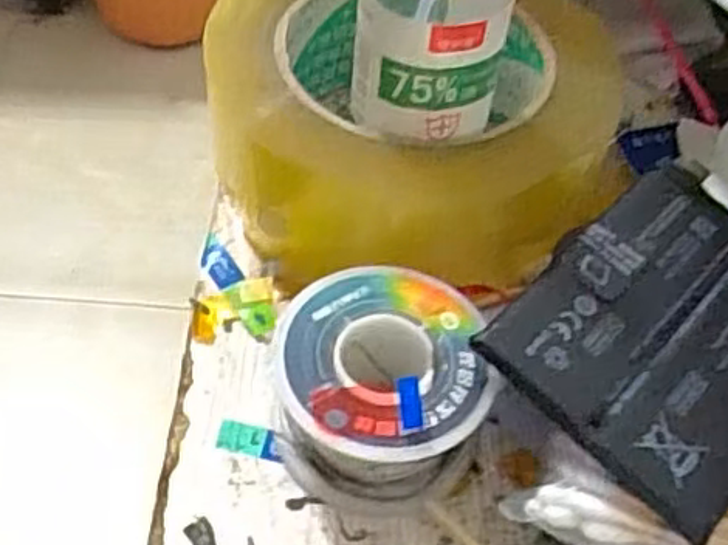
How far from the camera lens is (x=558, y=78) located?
0.903ft

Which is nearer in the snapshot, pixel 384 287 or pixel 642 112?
pixel 384 287

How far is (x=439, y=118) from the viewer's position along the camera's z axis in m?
0.252

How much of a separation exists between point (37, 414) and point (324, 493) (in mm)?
937

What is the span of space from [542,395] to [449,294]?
3.8cm

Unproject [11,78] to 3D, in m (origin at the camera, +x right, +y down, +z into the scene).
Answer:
(-0.541, -0.298, 1.429)

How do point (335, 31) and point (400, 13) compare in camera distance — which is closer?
point (400, 13)

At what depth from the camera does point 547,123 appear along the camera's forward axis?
0.871 feet

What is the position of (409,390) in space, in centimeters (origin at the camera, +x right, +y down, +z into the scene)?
(1.0, 2.7, 22.0)

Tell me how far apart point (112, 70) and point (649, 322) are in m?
1.328

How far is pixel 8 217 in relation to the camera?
1261 mm

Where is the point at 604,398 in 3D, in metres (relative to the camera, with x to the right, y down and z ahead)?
(0.055, 0.029, 0.220)

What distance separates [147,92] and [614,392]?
1.309 m

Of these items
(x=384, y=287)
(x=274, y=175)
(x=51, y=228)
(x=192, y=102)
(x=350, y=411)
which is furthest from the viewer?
(x=192, y=102)

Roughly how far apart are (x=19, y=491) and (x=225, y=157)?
883 millimetres

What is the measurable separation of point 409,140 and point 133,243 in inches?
40.48

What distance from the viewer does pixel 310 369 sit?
0.228 metres

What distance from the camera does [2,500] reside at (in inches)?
41.47

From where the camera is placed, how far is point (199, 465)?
0.241 metres

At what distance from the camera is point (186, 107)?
1.417 meters

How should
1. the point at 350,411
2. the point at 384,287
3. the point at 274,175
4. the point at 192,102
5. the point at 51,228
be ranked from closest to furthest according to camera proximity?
the point at 350,411 → the point at 384,287 → the point at 274,175 → the point at 51,228 → the point at 192,102

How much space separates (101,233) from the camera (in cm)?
125.6

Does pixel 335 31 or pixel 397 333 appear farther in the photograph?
pixel 335 31
